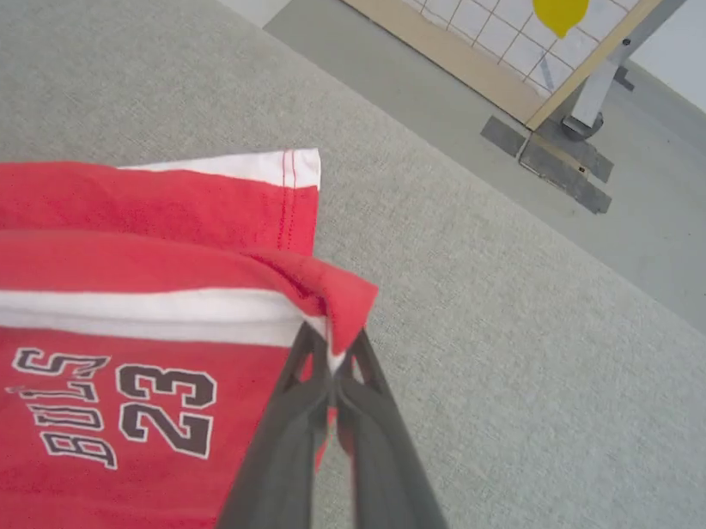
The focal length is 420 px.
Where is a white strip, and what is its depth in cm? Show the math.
Pixel: (288, 171)
Endpoints: (152, 164), (319, 168)
Size in pixels = √((319 − 152)² + (168 − 164)²) = 167 px
Real size ≈ 8.8 cm
Distance from the camera = focal length × real size ÷ size in pixels = 420 × 8.8 ÷ 167 = 22.1 cm
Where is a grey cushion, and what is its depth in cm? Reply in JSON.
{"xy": [639, 480], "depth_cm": 22.1}
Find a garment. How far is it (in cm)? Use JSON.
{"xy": [36, 314], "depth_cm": 11.6}
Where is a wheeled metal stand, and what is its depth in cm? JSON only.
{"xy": [292, 437], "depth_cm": 7.1}
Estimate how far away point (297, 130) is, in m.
0.248
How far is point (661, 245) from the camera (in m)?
0.714
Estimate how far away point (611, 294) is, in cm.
25.9
